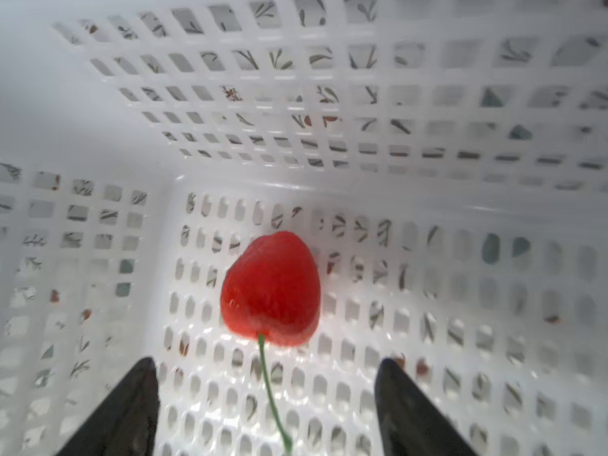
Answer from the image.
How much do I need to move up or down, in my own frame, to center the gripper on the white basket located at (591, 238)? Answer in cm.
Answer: Approximately 2.0 cm up.
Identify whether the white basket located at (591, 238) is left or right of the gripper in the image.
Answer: Right.
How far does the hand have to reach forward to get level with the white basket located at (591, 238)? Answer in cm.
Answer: Still 3.6 cm.
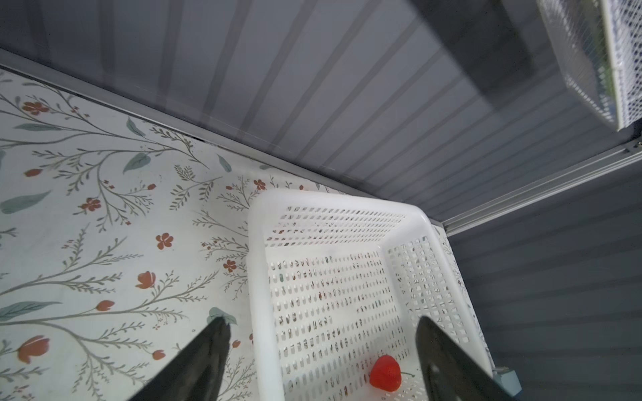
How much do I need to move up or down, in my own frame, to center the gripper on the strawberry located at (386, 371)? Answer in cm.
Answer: Approximately 24.8 cm down.
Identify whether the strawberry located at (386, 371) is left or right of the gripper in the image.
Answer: Right.
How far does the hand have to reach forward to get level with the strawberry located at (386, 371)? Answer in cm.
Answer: Still 11.4 cm.
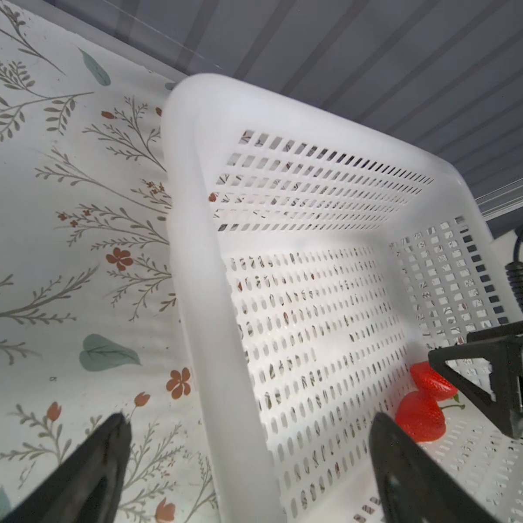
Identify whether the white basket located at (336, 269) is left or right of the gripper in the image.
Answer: Right.
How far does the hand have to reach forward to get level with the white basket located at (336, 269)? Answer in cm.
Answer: Still 20.5 cm.
